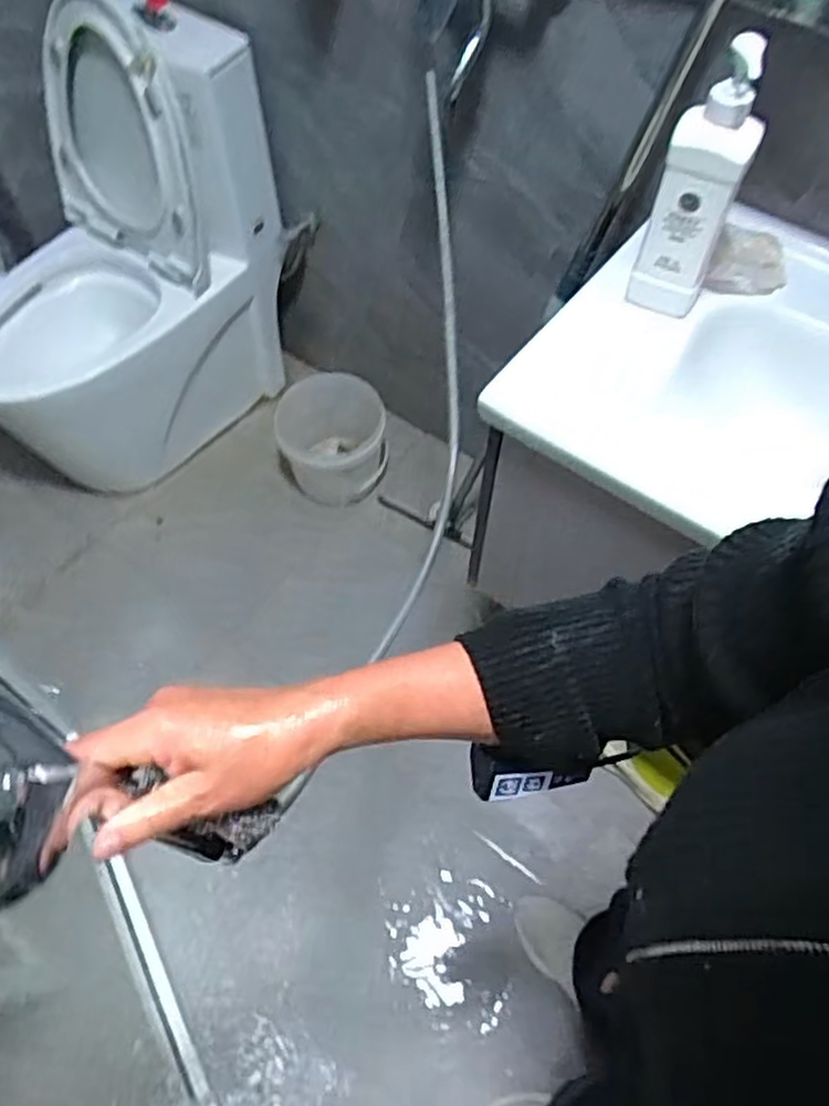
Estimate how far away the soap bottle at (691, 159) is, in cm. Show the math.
Edge pixels: (758, 32), (645, 308)
Physical span ~ 32.5 cm
Apparent span = sqrt((758 - 645)**2 + (308 - 32)**2) = 298 px
Focal length ~ 790 px
Depth = focal length * physical span / apparent span = 790 * 32.5 / 298 = 86.2 cm
